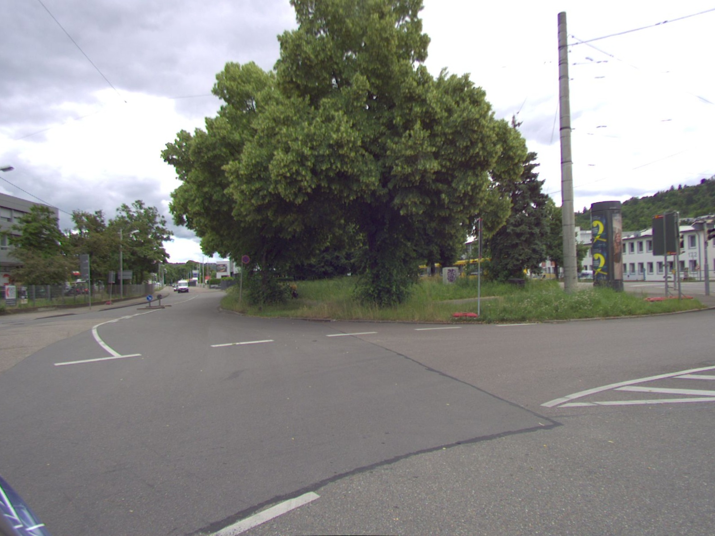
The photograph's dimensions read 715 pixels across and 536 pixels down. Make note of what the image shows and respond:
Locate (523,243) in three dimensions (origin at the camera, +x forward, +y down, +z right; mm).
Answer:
(30345, -1634, 11287)

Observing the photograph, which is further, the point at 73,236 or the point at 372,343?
the point at 73,236

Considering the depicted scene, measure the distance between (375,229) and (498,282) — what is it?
15103 millimetres

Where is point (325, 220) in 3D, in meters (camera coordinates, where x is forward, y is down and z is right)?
(24.79, -2.56, -1.76)

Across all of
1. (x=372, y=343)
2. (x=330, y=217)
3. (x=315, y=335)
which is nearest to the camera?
(x=372, y=343)

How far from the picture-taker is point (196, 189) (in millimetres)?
22591

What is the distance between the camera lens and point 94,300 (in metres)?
44.6

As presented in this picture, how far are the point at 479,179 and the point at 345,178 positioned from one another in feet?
15.3

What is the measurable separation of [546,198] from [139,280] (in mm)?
60661

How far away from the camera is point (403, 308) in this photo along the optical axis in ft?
54.5

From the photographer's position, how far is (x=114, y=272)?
5529 centimetres

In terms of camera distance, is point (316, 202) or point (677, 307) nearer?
point (677, 307)

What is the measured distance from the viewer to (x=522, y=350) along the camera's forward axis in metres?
8.92

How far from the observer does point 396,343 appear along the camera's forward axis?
34.7 feet

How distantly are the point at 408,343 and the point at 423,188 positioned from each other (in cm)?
752

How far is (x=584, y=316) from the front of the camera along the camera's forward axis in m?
14.9

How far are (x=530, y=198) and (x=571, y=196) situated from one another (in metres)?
11.5

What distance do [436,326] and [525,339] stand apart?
15.4 feet

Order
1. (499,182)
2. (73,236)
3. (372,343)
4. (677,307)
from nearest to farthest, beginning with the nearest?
1. (372,343)
2. (677,307)
3. (499,182)
4. (73,236)

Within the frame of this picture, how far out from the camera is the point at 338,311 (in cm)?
1797

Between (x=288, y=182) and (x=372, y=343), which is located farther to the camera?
(x=288, y=182)

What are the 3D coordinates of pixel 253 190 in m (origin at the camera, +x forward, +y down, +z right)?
(15.37, -2.62, -3.58)

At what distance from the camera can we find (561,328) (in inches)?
517
